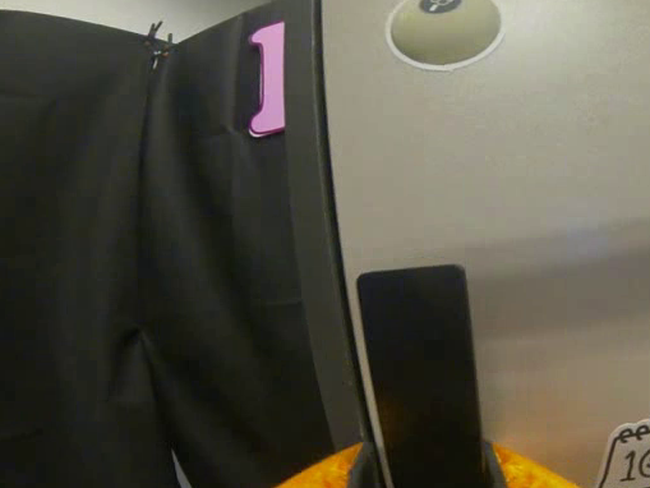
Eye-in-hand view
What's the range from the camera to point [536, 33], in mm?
136 millimetres or so.
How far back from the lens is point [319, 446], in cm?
Maybe 74.7 centimetres.
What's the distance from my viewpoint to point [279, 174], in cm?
Close to 76.2 centimetres.
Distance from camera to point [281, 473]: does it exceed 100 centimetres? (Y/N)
N
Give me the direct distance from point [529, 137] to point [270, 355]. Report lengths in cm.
The distance is about 71.5 centimetres.
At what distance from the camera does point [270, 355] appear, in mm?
It's about 765 millimetres away.
